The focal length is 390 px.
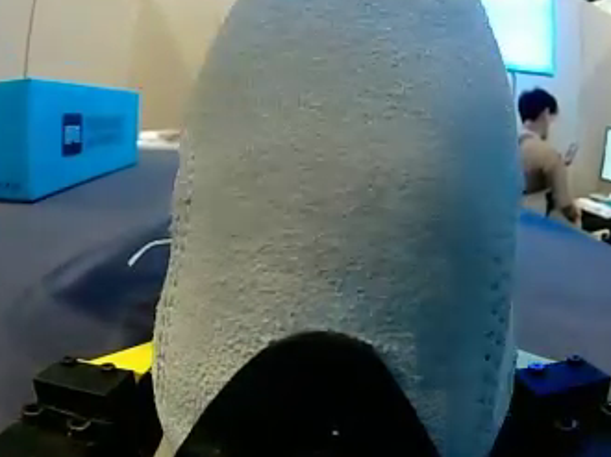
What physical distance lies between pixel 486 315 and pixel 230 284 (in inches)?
1.92

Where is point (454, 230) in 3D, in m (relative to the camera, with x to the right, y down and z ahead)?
(0.026, 0.001, 0.066)

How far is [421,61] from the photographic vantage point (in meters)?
0.07

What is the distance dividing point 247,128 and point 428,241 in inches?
1.52

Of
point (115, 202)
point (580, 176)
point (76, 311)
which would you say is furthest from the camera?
point (580, 176)

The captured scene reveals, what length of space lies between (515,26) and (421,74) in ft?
6.31

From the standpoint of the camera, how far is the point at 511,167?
0.220 feet

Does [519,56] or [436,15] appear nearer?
[436,15]

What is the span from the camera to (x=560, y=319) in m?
0.19

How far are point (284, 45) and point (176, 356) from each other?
6.5cm

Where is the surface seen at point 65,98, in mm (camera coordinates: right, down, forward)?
(-310, -157, 414)

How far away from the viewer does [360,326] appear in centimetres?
6.6

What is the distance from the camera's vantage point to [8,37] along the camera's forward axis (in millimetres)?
1621

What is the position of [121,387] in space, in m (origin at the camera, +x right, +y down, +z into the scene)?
(-0.042, 0.037, 0.078)

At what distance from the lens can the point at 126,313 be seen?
0.19 metres

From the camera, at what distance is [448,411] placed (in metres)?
0.07

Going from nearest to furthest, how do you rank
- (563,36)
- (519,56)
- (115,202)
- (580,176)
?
(115,202) < (519,56) < (563,36) < (580,176)

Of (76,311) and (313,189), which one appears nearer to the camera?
(313,189)

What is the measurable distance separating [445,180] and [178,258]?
0.05m

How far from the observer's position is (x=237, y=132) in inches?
2.78

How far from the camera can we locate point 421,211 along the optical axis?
66mm

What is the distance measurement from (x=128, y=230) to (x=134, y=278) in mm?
108

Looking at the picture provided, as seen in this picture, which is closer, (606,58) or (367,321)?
(367,321)
